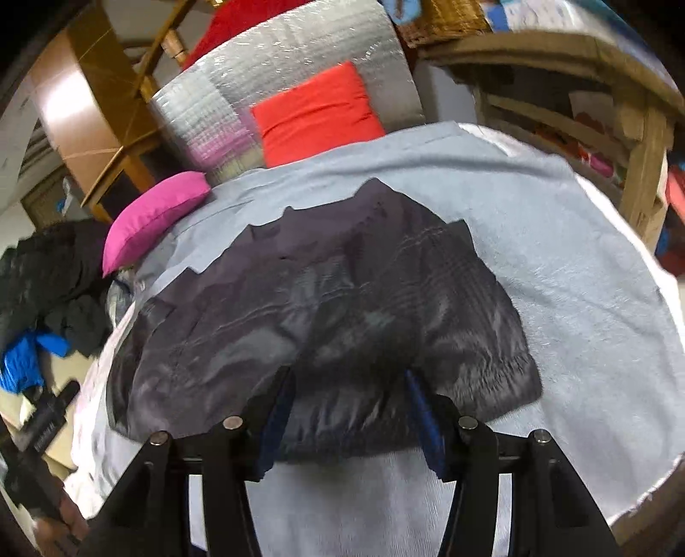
Q: Of the spot at (388, 163) and the spot at (436, 261), which one is farther from the camera? Answer in a sentence.
A: Comparing the spot at (436, 261) with the spot at (388, 163), the object at greater depth is the spot at (388, 163).
Q: Of the spot at (204, 323) and the spot at (502, 210), which one is farther from the camera? Answer in a sentence.
A: Comparing the spot at (502, 210) with the spot at (204, 323), the object at greater depth is the spot at (502, 210).
Q: Of the spot at (496, 335) and the spot at (529, 226), which one is farther from the camera? Answer in a sentence.
A: Comparing the spot at (529, 226) with the spot at (496, 335), the object at greater depth is the spot at (529, 226).
Q: Checking: how far is the spot at (258, 378) from my camera right now? Answer in a sentence.
A: The distance between the camera and the spot at (258, 378) comes out to 0.175 metres.
